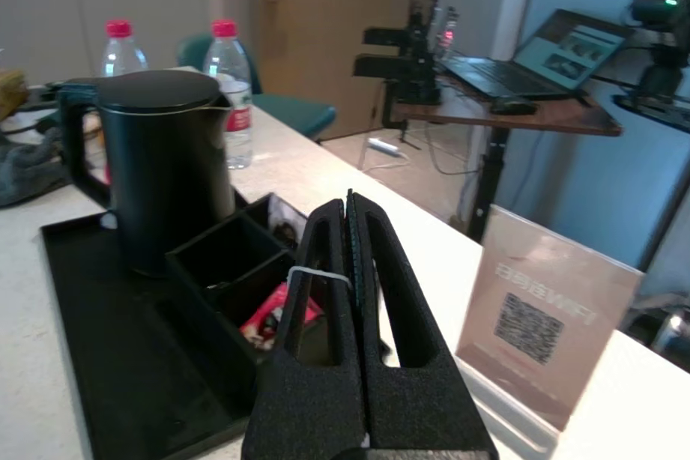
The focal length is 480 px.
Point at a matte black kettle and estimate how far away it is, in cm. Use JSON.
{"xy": [163, 107], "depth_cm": 43.0}
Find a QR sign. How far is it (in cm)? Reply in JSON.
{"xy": [526, 328], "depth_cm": 35.0}
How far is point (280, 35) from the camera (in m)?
2.35
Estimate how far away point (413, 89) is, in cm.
115.2
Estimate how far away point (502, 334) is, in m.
0.37
